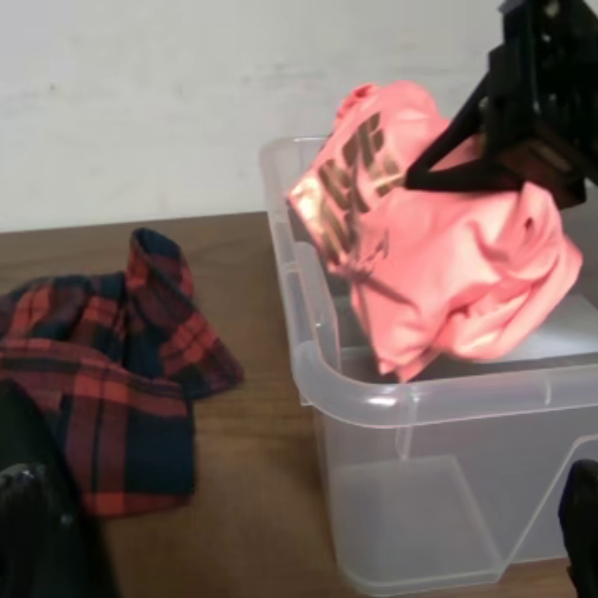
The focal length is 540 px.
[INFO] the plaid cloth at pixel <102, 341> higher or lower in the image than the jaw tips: higher
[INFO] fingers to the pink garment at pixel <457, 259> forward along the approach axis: 17cm
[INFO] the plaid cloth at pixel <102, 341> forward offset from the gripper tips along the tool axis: 22cm
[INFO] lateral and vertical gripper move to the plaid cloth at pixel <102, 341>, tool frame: 12cm to the left, 10cm down
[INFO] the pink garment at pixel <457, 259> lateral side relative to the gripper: right
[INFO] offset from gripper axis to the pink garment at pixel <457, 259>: 8cm to the right, 2cm down
